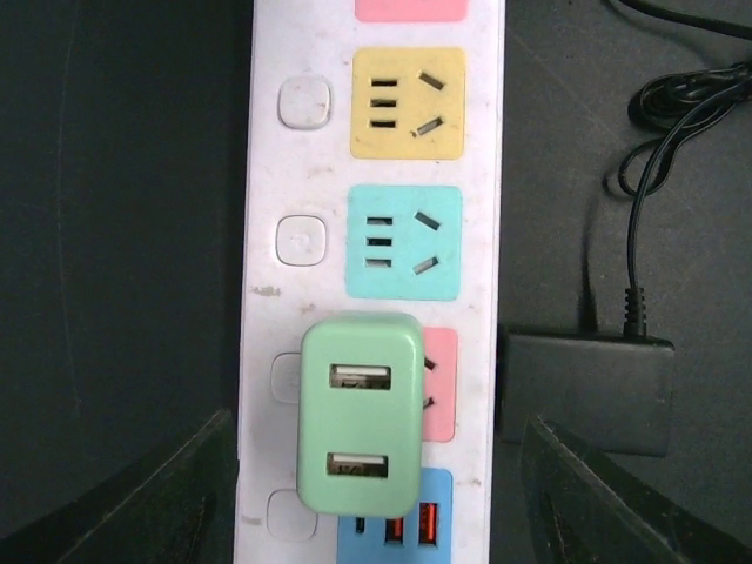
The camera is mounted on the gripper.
Which way, right or left, should the view swing so the shot moves off the pink outlet @ x=440, y=340 and onto the black adapter? -> right
Say someone nudges the black adapter straight away from the middle of the picture. Would it slide left or right? -> right
